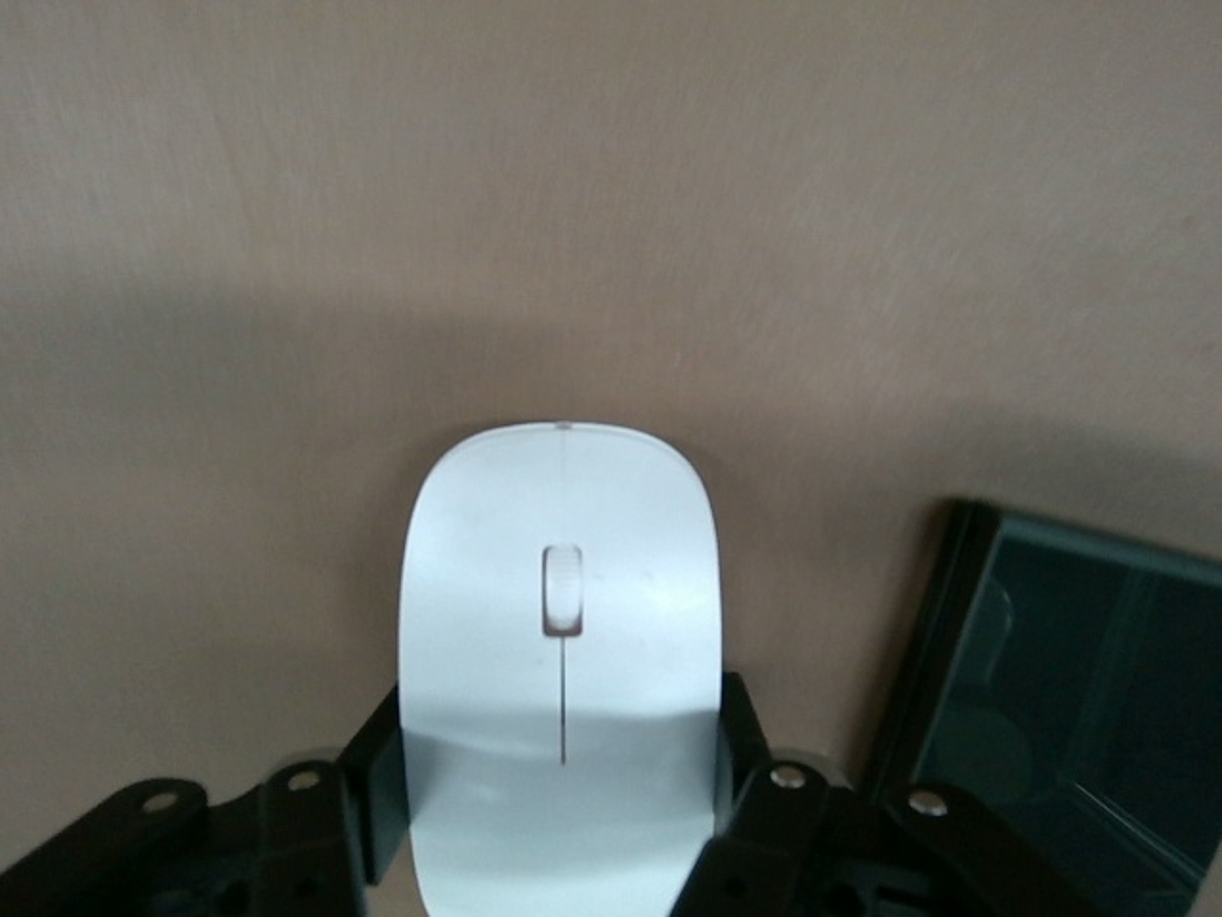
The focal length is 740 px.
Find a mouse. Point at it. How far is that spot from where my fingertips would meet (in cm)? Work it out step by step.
Where the fingertips would meet: at (570, 746), depth ≈ 16.4 cm
Mouse: at (562, 591), depth ≈ 13.0 cm
Forward = object depth − fingertip depth = 13.0 − 16.4 = -3.4 cm
Right of the fingertips ≈ 0.1 cm
Down from the fingertips ≈ -4.0 cm
Total distance = √(forward² + right² + down²) = √((-3.4)² + 0.1² + (-4.0)²) = 5.3 cm
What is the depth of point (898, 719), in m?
0.15
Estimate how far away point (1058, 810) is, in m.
0.15
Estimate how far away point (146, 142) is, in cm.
13.0
